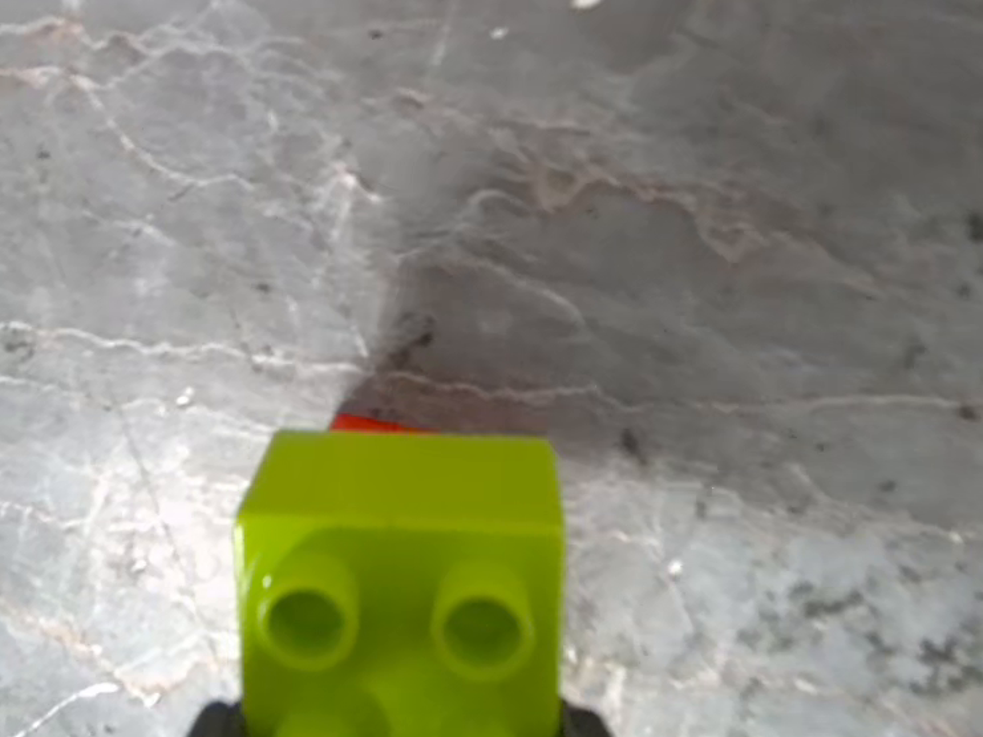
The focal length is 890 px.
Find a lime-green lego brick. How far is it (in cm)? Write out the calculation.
Location: (396, 531)
Edge pixels: (249, 732), (557, 732)
Size in the image = 557 - 249 = 308 px
True size: about 3.0 cm
Depth = focal length * true size / size in the image = 890 * 3.0 / 308 = 8.7 cm
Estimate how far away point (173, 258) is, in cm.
12.7
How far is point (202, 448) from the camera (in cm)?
13.2
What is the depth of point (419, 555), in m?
0.08
